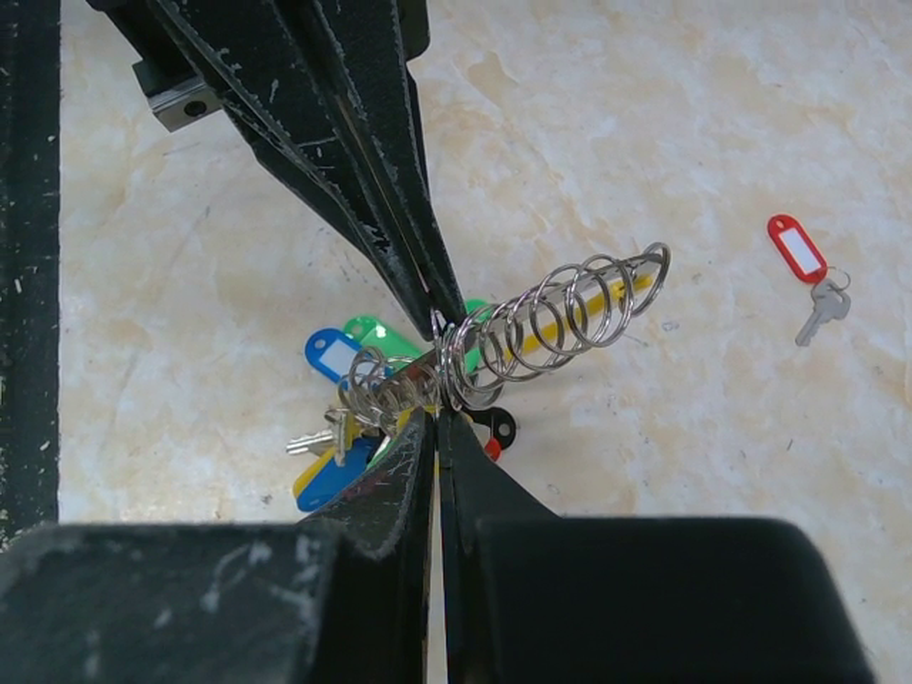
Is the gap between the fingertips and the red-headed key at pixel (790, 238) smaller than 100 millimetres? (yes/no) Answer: No
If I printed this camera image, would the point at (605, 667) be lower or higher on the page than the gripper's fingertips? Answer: Lower
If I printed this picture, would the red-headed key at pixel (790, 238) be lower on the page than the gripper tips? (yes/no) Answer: No
